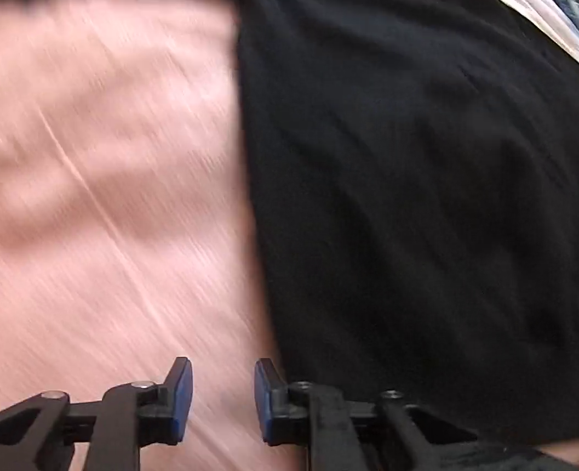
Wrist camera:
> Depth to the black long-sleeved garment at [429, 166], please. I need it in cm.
24.1 cm
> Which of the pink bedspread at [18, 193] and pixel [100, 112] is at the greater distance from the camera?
pixel [100, 112]
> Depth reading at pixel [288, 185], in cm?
20.9 cm
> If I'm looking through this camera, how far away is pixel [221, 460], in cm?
15.2 cm
